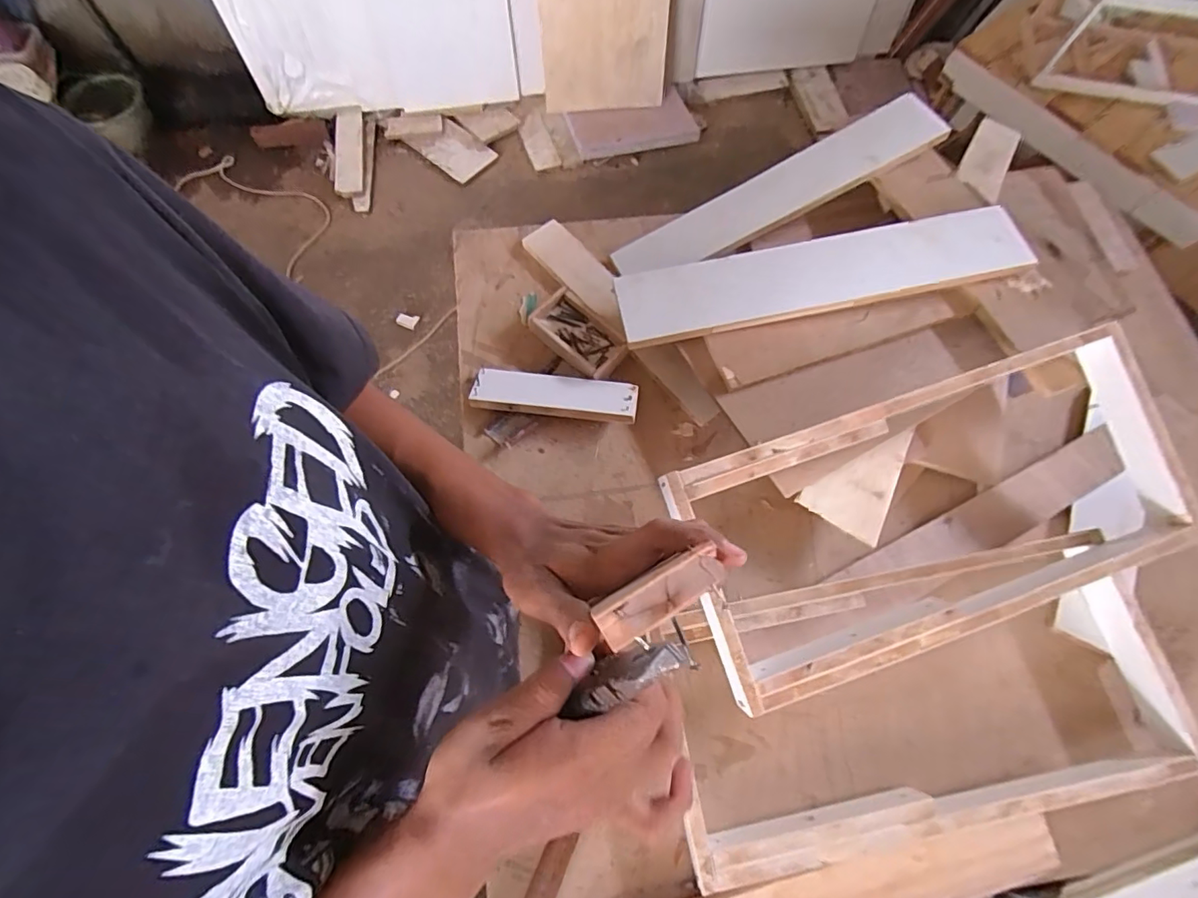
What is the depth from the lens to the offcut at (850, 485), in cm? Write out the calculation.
Opposite edges: (913, 427), (871, 548)
Actual size parallel to the image plane: about 17.3 cm
Apparent size = sqrt((913 - 871)^2 + (548 - 427)^2) = 128 px
Focal length: about 530 px
Depth = focal length * actual size / apparent size = 530 * 17.3 / 128 = 71.6 cm
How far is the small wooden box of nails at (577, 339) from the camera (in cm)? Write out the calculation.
Opposite edges: (538, 304), (612, 372)
Actual size parallel to the image plane: about 15.1 cm
Apparent size = sqrt((612 - 538)^2 + (372 - 304)^2) = 100 px
Depth = focal length * actual size / apparent size = 530 * 15.1 / 100 = 80.0 cm
